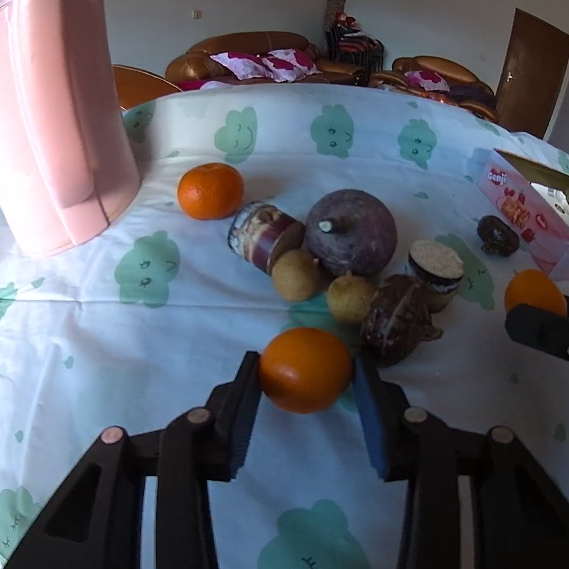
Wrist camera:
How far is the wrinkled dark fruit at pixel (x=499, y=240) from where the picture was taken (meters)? Estimated at 0.19 m.
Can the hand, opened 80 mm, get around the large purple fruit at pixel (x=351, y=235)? yes
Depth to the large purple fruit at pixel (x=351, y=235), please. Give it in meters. Close to 0.14 m.
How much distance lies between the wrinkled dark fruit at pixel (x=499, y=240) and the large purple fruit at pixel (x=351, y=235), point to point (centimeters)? Roughly 13 cm in a straight line.
